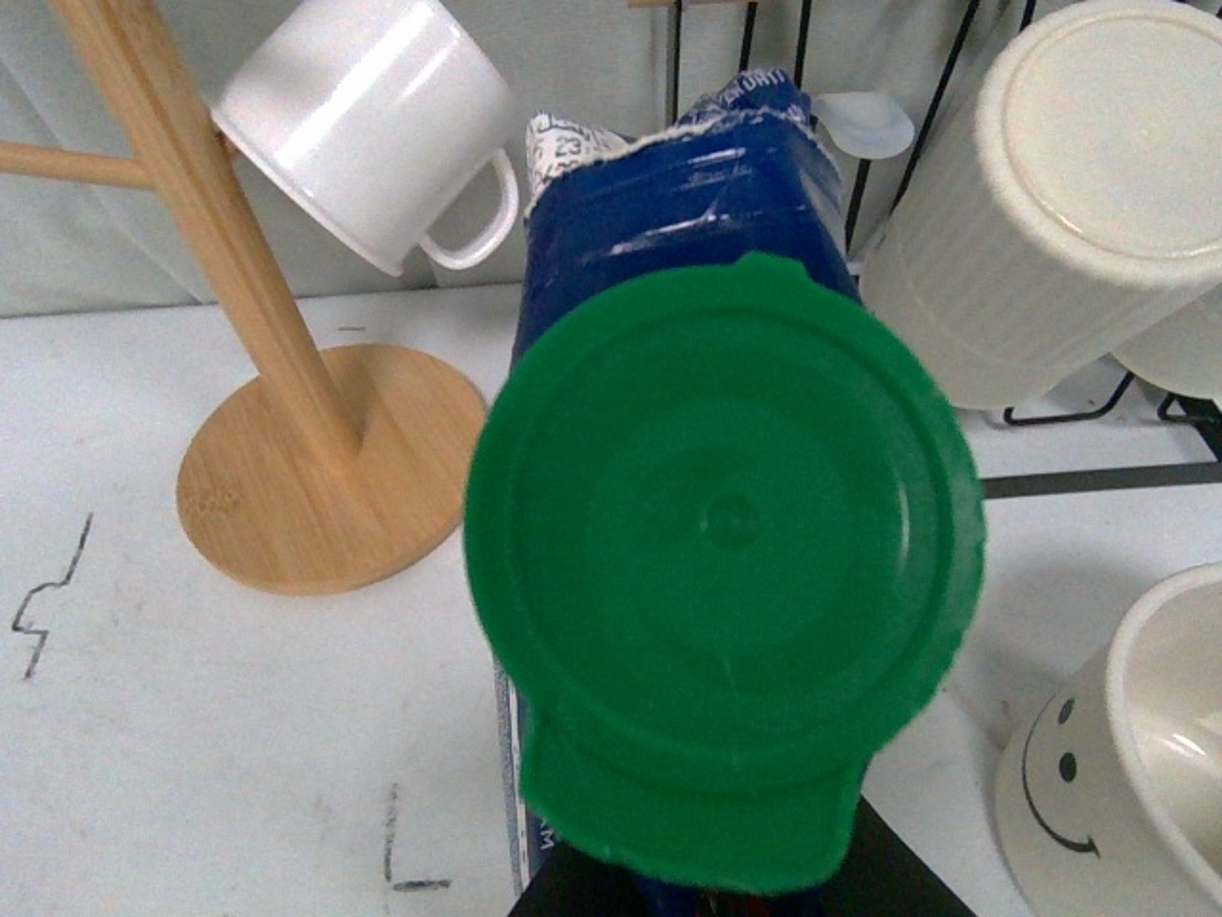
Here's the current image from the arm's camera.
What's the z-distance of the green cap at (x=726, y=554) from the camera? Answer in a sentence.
Relative to the camera, the green cap at (x=726, y=554) sits at a depth of 5.7 centimetres.
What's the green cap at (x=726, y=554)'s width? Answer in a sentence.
Side to side, the width of the green cap at (x=726, y=554) is about 3.7 centimetres.
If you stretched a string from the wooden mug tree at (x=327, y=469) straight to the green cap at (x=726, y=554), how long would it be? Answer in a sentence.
distance from the wooden mug tree at (x=327, y=469) to the green cap at (x=726, y=554) is roughly 27.3 centimetres
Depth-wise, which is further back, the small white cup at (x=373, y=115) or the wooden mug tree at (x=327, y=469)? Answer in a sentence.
Between the small white cup at (x=373, y=115) and the wooden mug tree at (x=327, y=469), the more distant from the lens is the wooden mug tree.
